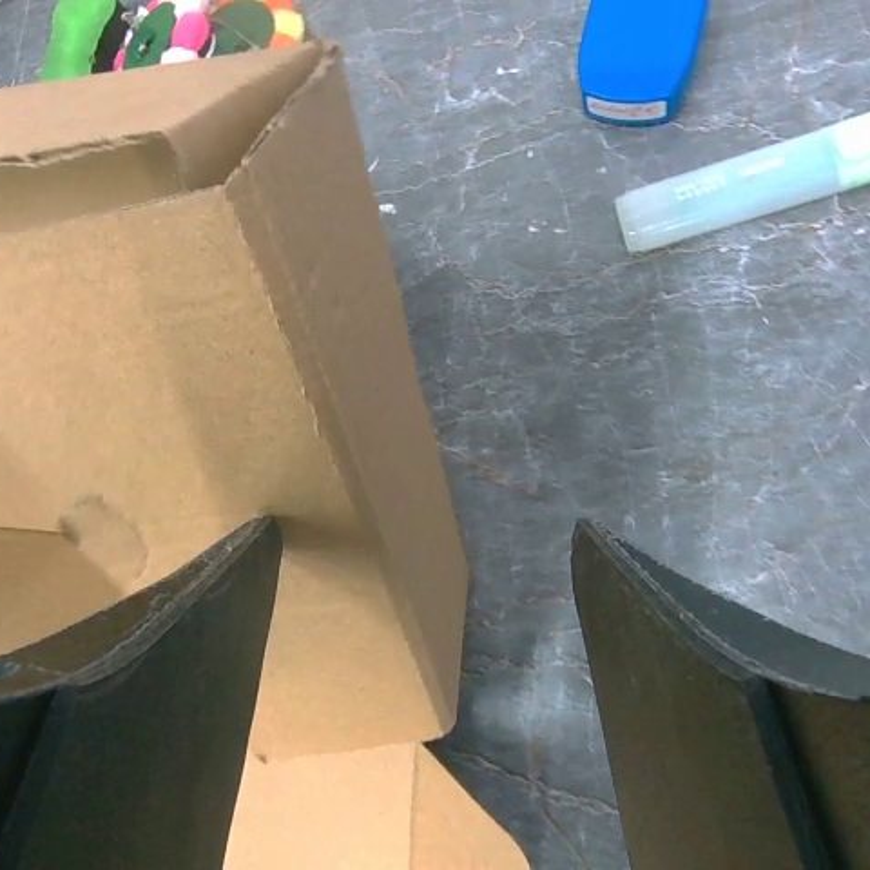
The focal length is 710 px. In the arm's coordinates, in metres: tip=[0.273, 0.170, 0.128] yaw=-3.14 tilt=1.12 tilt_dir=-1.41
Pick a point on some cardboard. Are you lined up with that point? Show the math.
Cardboard: pixel (133, 336)
Spot straight below the gripper: (524, 563)
Gap right in the picture ≈ -0.042 m
Gap up in the picture ≈ 0.034 m
Picture right, in the arm's axes = (cos(yaw), sin(yaw)) = (cos(-3.14), sin(-3.14)) = (-1.000, -0.002)
Picture up, in the arm's axes = (-sin(yaw), cos(yaw)) = (0.002, -1.000)
Move = gap right * picture right + gap up * picture up = -0.042 * (-1.000, -0.002) + 0.034 * (0.002, -1.000) = (0.042, -0.034) m
Goal = tip + move = (0.273, 0.170) + (0.042, -0.034) = (0.315, 0.136) m
Distance to move = sqrt(0.042^2 + (-0.034)^2) = 0.054 m
Lined up (within 0.02 m)? 0.054 >= 0.02, so no
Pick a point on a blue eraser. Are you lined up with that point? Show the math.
Blue eraser: pixel (640, 44)
Spot straight below the gripper: (524, 563)
Gap right in the picture ≈ 0.055 m
Gap up in the picture ≈ 0.185 m
Picture right, in the arm's axes = (cos(yaw), sin(yaw)) = (cos(-3.14), sin(-3.14)) = (-1.000, -0.002)
Picture up, in the arm's axes = (-sin(yaw), cos(yaw)) = (0.002, -1.000)
Move = gap right * picture right + gap up * picture up = 0.055 * (-1.000, -0.002) + 0.185 * (0.002, -1.000) = (-0.055, -0.185) m
Goal = tip + move = (0.273, 0.170) + (-0.055, -0.185) = (0.218, -0.015) m
Distance to move = sqrt((-0.055)^2 + (-0.185)^2) = 0.193 m
Lined up (within 0.02 m)? 0.193 >= 0.02, so no
